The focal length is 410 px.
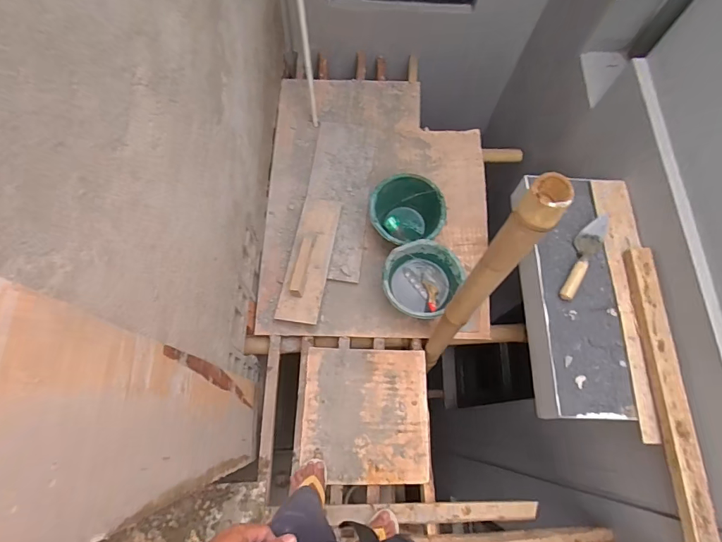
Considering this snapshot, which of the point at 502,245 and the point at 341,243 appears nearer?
the point at 502,245

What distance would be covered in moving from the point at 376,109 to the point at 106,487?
1.729m

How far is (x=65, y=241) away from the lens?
1.451 ft

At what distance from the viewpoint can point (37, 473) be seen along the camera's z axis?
0.388m

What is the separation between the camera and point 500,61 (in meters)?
1.917

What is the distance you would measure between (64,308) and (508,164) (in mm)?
1880

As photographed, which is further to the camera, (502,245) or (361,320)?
(361,320)

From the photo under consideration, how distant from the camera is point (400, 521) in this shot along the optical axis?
122.6 centimetres

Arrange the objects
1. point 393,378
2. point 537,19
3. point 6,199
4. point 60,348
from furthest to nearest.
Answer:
point 537,19
point 393,378
point 60,348
point 6,199

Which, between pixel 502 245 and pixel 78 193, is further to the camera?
pixel 502 245

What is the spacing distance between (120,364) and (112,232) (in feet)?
0.564

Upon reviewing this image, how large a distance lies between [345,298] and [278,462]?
0.584 m

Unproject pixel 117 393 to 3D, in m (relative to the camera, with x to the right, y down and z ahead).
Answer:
(-0.312, 0.157, 0.524)

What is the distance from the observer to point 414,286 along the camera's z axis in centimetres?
144.7

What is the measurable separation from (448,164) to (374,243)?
0.463 metres

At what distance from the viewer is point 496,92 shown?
2048 mm

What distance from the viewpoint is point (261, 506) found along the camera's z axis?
120.0 cm

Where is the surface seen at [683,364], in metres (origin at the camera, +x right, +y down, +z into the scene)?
(0.817, 0.237, 1.037)

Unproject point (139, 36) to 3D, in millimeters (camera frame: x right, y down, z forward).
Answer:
(-322, -341, 596)

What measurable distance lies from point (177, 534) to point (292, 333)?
64.8 centimetres

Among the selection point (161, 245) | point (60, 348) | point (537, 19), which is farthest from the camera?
point (537, 19)

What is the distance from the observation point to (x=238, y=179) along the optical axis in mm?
1124

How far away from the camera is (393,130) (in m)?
1.809
